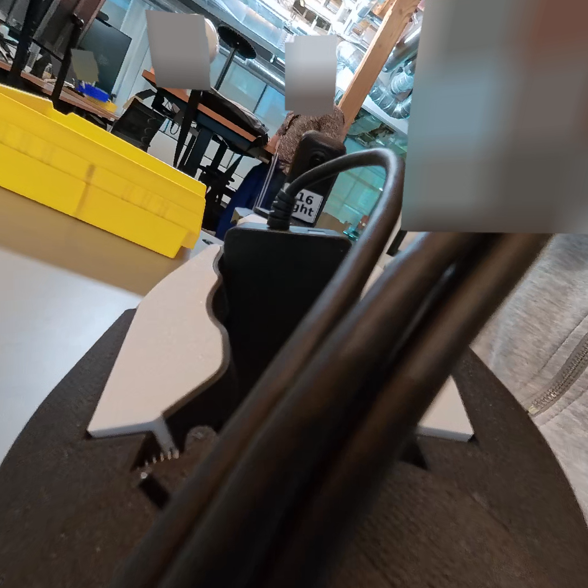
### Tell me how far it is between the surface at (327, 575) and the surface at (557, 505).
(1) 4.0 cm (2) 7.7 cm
1

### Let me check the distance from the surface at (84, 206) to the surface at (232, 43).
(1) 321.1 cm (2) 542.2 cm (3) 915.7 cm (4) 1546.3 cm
1

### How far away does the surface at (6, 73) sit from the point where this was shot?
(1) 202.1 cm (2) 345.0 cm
1

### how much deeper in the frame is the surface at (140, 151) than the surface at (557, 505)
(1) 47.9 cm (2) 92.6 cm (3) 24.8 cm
1

